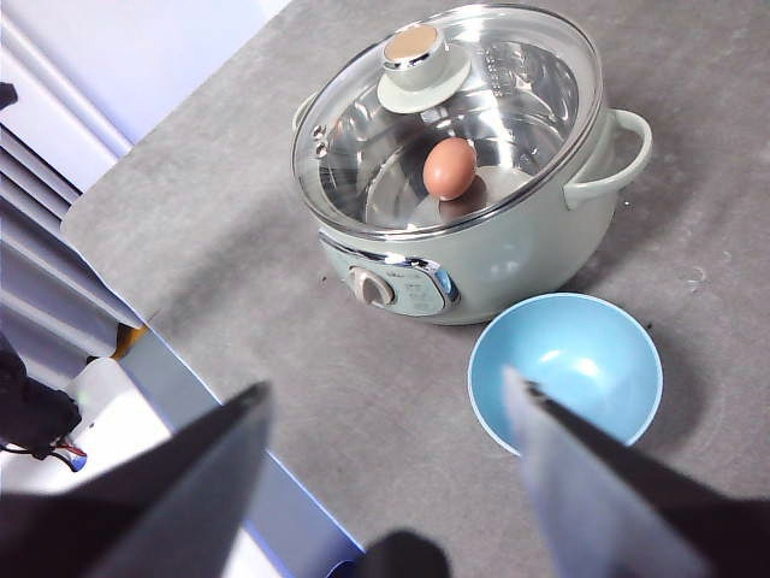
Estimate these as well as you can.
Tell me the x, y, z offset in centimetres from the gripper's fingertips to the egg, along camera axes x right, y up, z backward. [4.6, 12.6, -31.5]
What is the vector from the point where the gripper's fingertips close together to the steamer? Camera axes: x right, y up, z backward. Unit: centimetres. [7.6, 4.4, -23.8]
